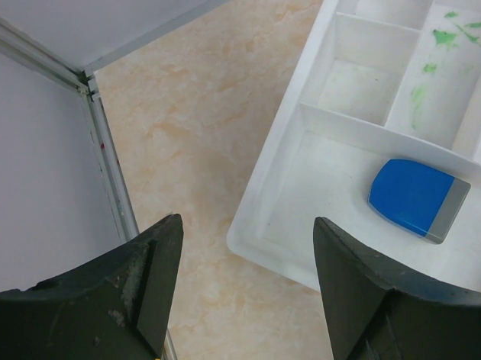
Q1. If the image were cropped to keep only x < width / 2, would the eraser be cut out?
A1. Yes

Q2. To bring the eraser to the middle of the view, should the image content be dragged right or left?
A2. Left

